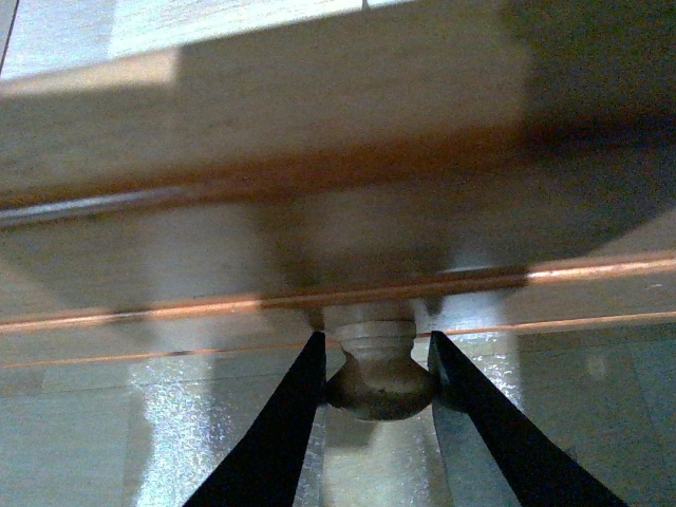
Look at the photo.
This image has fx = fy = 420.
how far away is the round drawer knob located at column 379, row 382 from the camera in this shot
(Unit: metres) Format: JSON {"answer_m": 0.084}
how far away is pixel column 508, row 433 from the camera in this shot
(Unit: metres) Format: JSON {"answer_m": 0.068}
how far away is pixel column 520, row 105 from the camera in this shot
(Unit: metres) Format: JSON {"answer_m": 0.049}
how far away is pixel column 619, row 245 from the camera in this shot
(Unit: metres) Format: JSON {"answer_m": 0.064}
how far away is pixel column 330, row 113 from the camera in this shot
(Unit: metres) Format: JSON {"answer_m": 0.053}
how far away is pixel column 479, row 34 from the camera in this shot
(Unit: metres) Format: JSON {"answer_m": 0.056}
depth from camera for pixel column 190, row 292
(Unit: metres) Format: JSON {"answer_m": 0.074}
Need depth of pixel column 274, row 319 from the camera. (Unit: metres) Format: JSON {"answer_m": 0.087}
